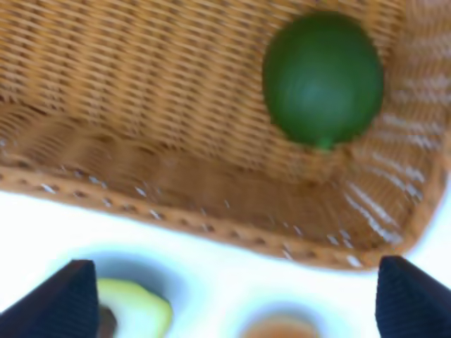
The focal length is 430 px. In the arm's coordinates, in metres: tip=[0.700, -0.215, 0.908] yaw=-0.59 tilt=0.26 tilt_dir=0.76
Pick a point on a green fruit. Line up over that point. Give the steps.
Green fruit: at (323, 70)
Where the gripper would land: (214, 203)
Offset right in the picture ~ 0.053 m
Offset up in the picture ~ 0.065 m
Picture right, in the arm's axes = (cos(yaw), sin(yaw)) = (cos(-0.59), sin(-0.59)) = (0.831, -0.556)
Picture up, in the arm's axes = (-sin(yaw), cos(yaw)) = (0.556, 0.831)
Move = offset right * picture right + offset up * picture up = 0.053 * (0.831, -0.556) + 0.065 * (0.556, 0.831) = (0.080, 0.025) m
New position = tip + move = (0.700, -0.215) + (0.080, 0.025) = (0.780, -0.190) m
Length of the move = sqrt(0.080**2 + 0.025**2) = 0.084 m
Already lined up (within 0.02 m)? 0.084 >= 0.02, so no
